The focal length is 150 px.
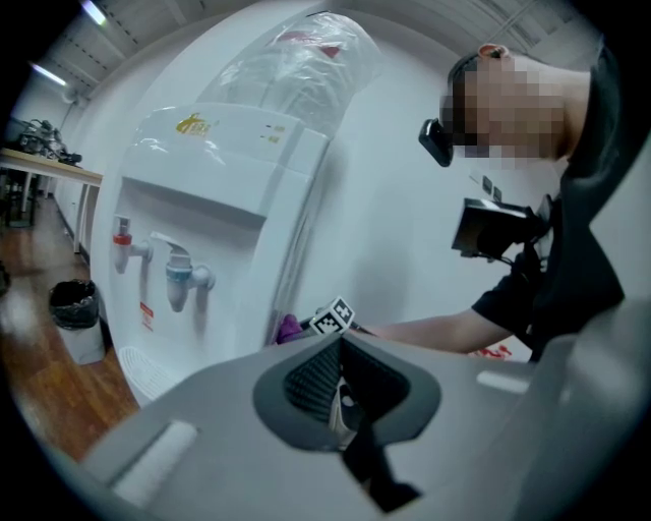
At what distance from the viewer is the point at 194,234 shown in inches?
5.43

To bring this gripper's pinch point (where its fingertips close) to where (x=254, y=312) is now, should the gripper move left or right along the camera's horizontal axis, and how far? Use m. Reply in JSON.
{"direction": "left", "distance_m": 0.081}

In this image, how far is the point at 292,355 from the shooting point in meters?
0.073

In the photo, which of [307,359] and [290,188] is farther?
[290,188]

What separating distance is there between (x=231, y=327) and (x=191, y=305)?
65 millimetres

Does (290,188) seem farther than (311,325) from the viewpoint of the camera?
No

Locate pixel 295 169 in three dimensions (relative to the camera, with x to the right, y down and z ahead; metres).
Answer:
(-0.030, -0.077, 0.119)

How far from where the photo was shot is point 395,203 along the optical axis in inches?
22.89

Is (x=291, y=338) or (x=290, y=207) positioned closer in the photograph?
(x=290, y=207)

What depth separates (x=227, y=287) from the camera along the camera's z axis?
0.480ft

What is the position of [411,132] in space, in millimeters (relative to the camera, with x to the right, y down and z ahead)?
(385, -605, 560)

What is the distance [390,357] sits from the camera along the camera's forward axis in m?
0.069

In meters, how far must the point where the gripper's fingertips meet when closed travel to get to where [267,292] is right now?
0.073

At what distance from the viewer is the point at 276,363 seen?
64 mm

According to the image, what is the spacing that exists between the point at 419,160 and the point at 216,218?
0.795 meters

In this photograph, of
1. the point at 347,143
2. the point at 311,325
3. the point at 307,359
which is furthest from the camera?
the point at 347,143

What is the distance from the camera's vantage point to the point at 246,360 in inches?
2.52

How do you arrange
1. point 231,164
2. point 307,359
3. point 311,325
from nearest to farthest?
1. point 307,359
2. point 231,164
3. point 311,325

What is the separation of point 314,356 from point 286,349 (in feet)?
0.059

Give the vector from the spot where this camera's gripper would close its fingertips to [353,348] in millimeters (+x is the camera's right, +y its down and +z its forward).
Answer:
(7, 4, -20)

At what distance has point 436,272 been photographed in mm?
617

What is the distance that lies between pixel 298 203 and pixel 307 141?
0.058 metres

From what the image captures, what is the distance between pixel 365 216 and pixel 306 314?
0.457 m

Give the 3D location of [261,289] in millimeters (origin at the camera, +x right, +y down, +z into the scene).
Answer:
(-63, 28, 131)

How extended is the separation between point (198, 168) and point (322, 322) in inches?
13.51

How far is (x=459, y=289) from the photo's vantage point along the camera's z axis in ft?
2.073

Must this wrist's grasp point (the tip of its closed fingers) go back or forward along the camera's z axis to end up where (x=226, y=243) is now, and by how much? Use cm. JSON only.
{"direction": "forward", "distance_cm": 3.1}
